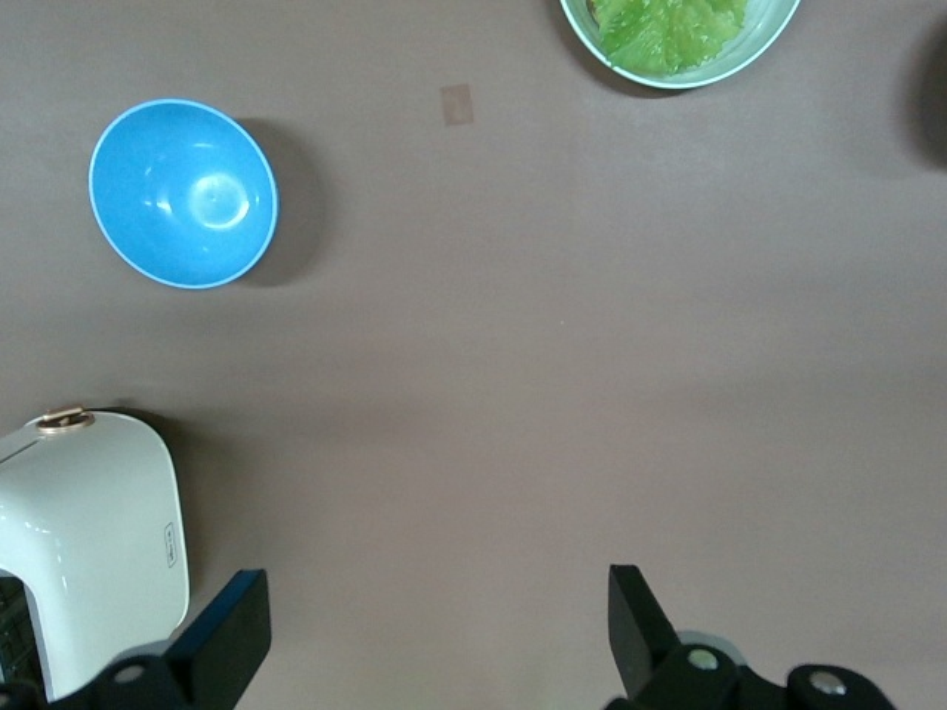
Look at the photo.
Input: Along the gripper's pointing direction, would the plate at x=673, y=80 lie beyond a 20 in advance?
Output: No.
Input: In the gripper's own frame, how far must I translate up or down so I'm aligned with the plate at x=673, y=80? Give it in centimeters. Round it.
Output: 26 cm up.
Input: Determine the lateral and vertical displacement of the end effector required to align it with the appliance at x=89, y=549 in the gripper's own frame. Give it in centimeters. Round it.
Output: 26 cm left, 9 cm down.
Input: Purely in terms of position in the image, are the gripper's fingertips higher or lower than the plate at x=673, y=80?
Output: Lower.
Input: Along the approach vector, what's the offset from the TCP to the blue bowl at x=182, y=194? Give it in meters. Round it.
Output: 0.31 m.
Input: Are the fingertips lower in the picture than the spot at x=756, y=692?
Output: No.
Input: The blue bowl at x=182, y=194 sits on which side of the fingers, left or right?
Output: Left.
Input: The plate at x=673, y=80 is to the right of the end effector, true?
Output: Yes.
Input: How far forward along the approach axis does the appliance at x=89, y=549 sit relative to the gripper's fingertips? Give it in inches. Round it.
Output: 9 in.
